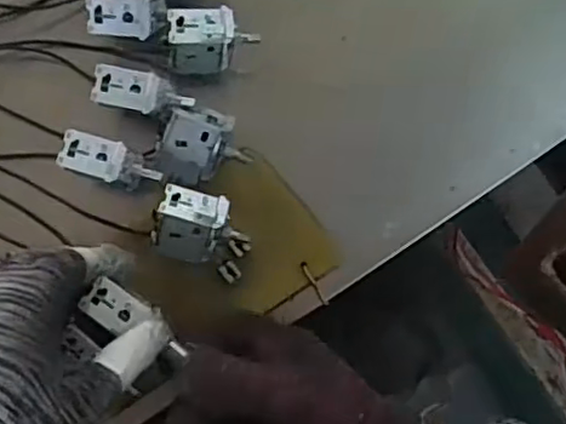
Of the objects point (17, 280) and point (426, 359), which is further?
point (426, 359)

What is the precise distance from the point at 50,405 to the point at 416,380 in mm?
295

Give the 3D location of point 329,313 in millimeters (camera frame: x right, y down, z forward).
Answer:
(36, 79, 556)

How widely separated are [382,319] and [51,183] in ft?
0.90

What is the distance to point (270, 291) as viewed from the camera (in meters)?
0.47

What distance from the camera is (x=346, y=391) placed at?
1.235ft

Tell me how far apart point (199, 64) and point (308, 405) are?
0.22 meters

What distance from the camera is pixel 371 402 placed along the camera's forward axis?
375 mm

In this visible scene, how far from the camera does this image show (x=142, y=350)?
37.6 centimetres

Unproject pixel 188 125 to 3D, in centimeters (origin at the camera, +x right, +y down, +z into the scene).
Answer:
(-5.7, -5.2, 43.2)

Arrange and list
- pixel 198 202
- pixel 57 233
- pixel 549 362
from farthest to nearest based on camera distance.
1. pixel 549 362
2. pixel 57 233
3. pixel 198 202

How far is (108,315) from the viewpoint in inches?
15.42

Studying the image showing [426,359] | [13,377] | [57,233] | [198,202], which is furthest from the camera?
[426,359]

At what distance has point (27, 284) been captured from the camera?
355 mm

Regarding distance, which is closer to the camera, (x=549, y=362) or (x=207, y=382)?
(x=207, y=382)

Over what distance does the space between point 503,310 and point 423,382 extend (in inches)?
25.49

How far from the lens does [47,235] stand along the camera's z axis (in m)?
0.46

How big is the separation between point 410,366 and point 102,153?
28.9cm

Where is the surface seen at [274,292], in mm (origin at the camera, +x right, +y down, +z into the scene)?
(-6, 53, 468)

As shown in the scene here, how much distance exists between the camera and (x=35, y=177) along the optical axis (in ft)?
1.52

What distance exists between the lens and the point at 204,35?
1.391ft

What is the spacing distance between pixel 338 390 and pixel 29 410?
0.15 m
